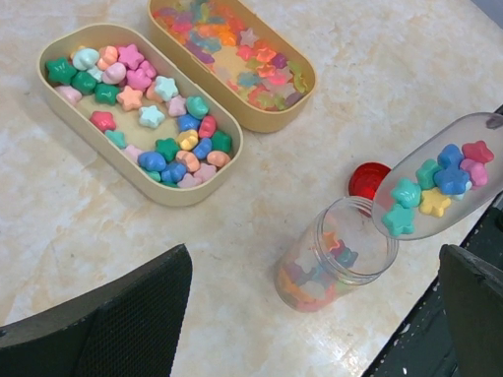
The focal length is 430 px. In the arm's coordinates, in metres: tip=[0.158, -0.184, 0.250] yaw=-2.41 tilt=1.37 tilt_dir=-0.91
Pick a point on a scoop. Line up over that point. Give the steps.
Scoop: pixel (492, 137)
Going straight down, the gripper lands at: (224, 354)
Error right in the image ≈ 0.146 m
Error up in the image ≈ 0.123 m
Image right, in the arm's axes = (cos(yaw), sin(yaw)) = (cos(-2.41), sin(-2.41)) = (-0.744, -0.668)
Image up, in the arm's axes = (-sin(yaw), cos(yaw)) = (0.668, -0.744)
Move = error right × image right + error up × image up = 0.146 × (-0.744, -0.668) + 0.123 × (0.668, -0.744) = (-0.026, -0.189) m
Goal = tip + move = (0.158, -0.184) + (-0.026, -0.189) = (0.132, -0.373) m
Distance to move = √((-0.026)² + (-0.189)²) = 0.191 m
Lined up already (within 0.02 m)? 0.191 ≥ 0.02, so no
